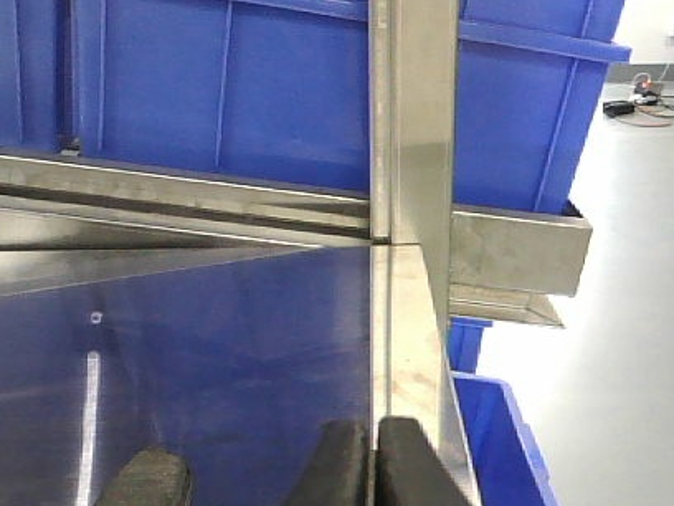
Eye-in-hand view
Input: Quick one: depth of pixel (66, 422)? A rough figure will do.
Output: 0.43 meters
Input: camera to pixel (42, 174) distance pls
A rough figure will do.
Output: 0.68 meters
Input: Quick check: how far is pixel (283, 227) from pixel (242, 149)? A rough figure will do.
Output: 0.09 meters
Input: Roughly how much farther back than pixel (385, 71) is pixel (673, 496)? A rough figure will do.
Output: 0.95 meters
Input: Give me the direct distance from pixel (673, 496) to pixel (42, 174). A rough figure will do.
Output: 1.35 meters
